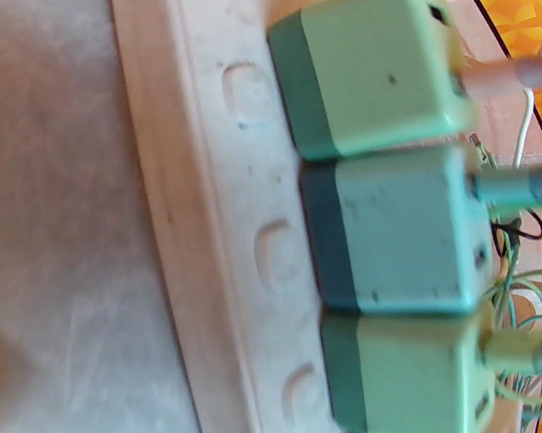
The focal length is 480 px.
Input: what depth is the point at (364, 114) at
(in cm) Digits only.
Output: 11.5
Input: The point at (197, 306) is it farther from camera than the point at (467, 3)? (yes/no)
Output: no
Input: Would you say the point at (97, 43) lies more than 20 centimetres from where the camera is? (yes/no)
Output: no
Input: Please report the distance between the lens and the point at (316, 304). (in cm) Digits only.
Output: 13.3
